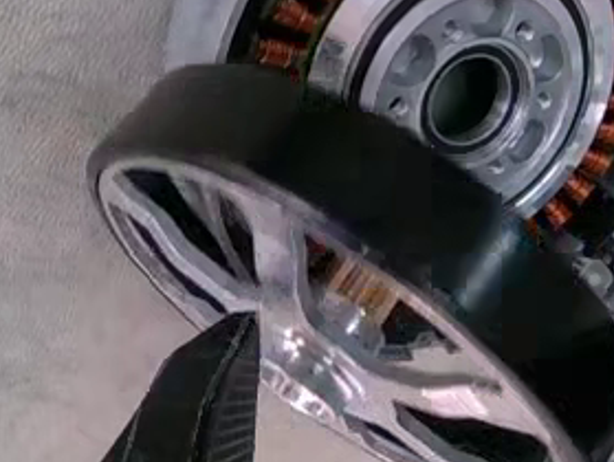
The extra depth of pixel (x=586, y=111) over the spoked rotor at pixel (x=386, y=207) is 6.1 centimetres.
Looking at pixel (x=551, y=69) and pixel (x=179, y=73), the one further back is pixel (x=551, y=69).
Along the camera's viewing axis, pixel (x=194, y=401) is 8.5 centimetres out.
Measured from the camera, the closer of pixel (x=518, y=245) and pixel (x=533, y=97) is pixel (x=518, y=245).
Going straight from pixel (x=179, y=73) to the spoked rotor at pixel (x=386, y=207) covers 3.5 centimetres.
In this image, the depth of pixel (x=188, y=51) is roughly 13.1 centimetres.
